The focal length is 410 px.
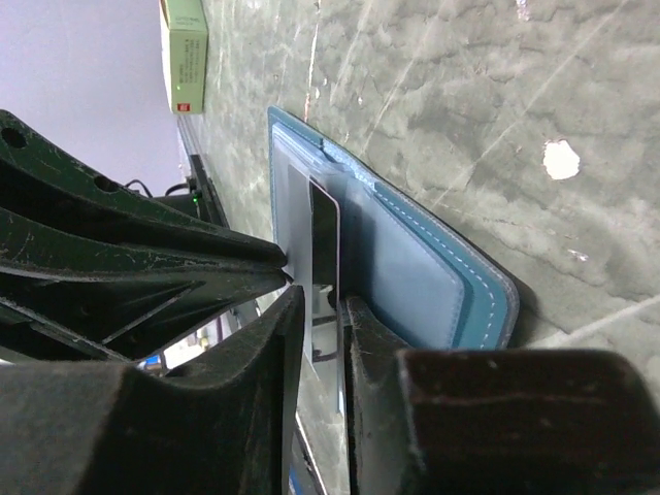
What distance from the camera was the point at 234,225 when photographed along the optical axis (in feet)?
1.21

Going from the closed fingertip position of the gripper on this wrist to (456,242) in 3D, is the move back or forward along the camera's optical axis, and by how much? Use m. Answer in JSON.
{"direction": "back", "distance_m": 0.054}

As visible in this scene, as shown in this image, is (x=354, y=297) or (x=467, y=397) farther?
(x=354, y=297)

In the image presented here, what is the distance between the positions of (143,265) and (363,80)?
0.10 meters

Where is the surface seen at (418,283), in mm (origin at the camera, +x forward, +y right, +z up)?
(107, 21, -10)

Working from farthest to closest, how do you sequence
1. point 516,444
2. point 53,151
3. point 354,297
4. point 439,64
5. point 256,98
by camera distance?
1. point 256,98
2. point 53,151
3. point 354,297
4. point 439,64
5. point 516,444

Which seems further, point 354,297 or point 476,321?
point 354,297

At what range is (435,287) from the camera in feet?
0.33

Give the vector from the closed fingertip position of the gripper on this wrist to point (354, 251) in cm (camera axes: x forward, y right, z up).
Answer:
(-0.9, 0.9, 1.5)

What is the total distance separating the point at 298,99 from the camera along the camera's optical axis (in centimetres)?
18.2

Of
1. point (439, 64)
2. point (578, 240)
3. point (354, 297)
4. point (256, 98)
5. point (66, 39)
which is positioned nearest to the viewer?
point (578, 240)

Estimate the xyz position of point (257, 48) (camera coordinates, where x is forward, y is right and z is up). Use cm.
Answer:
(22.8, -4.5, 11.1)

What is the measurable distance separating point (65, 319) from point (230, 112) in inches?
8.28

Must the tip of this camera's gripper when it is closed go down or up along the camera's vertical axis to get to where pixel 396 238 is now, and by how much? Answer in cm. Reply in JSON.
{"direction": "up", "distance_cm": 1.8}

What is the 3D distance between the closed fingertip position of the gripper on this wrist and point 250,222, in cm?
17.4

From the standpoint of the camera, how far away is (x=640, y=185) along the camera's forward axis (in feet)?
0.20

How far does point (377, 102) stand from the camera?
0.12 metres

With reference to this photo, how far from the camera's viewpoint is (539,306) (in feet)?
0.27

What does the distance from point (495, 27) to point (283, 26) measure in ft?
0.44

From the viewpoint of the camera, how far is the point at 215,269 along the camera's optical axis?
6.60 inches

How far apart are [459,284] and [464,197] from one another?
21 millimetres

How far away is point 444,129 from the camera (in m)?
0.10

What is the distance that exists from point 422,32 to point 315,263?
8.4 centimetres

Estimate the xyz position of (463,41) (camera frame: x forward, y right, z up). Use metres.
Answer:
(0.088, 0.028, 0.045)

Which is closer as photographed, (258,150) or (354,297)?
(354,297)

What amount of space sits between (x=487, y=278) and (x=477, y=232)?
0.01 meters

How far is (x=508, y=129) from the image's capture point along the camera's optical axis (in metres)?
0.08
